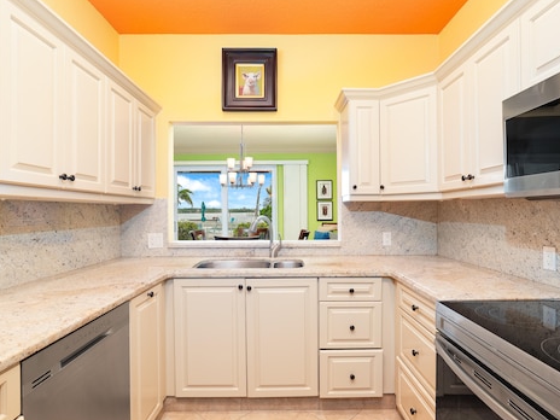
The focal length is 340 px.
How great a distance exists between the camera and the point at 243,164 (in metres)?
3.40

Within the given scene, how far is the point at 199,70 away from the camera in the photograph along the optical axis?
2695 mm

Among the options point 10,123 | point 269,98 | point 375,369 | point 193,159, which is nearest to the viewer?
point 10,123

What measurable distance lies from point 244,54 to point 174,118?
75 cm

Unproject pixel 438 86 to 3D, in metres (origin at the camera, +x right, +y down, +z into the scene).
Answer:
(1.01, -0.79, 2.11)

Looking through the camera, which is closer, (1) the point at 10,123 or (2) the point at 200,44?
(1) the point at 10,123

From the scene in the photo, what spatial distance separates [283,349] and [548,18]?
2058 mm

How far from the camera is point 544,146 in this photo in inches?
45.0

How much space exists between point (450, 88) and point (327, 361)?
5.92ft

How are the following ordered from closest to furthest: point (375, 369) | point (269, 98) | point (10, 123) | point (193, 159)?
point (10, 123)
point (375, 369)
point (269, 98)
point (193, 159)

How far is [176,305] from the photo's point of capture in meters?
2.09

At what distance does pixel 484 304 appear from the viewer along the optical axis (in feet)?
4.26

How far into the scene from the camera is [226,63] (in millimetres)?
2646

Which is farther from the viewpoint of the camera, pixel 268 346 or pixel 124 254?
pixel 124 254

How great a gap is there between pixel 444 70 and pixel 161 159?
2.12m

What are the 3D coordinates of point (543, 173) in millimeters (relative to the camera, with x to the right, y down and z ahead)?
(906, -127, 1131)

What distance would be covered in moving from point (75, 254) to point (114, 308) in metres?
0.92

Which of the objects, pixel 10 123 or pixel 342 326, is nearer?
pixel 10 123

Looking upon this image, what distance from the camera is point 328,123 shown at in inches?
107

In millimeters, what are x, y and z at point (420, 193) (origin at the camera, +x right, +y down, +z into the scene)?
(929, -108, 2195)

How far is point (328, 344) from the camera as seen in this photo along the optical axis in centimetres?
210

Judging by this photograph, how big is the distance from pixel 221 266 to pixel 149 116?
49.5 inches

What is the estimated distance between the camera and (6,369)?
2.95 ft
